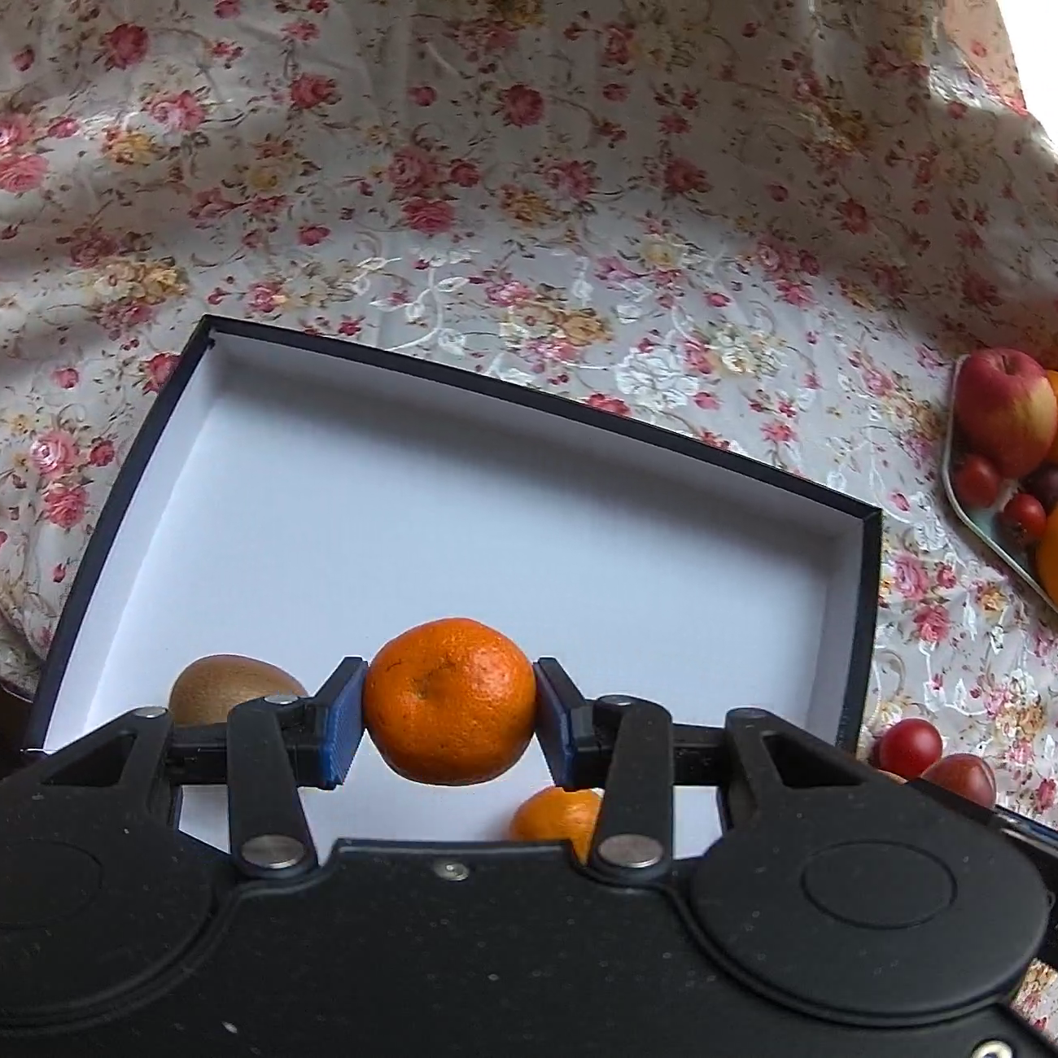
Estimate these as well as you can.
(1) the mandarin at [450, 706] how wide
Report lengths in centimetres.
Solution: It's about 3.7 cm across.
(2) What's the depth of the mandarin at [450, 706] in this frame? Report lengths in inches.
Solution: The depth is 4.7 in.
